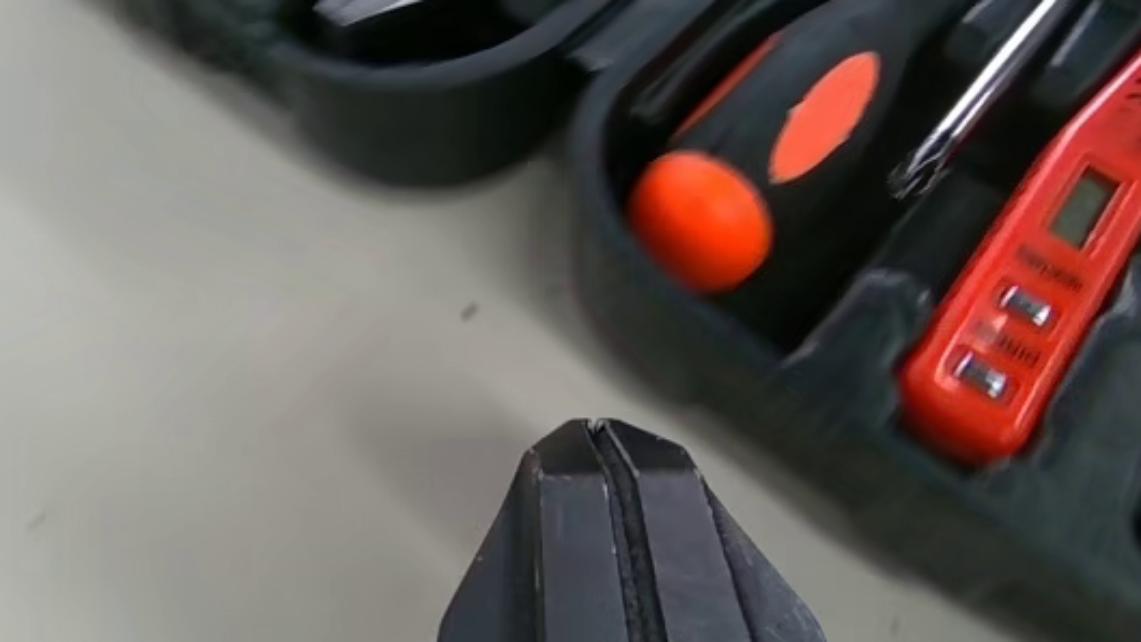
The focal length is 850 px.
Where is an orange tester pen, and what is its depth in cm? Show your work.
Pixel: (1055, 274)
Opposite edges: (1013, 196), (1127, 260)
Size in pixels = sqrt((1127 - 1013)**2 + (260 - 196)**2) = 131 px
Real size ~ 1.8 cm
Distance = focal length * real size / size in pixels = 850 * 1.8 / 131 = 11.7 cm
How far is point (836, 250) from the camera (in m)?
0.127
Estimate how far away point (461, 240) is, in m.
0.144
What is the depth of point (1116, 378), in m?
0.111
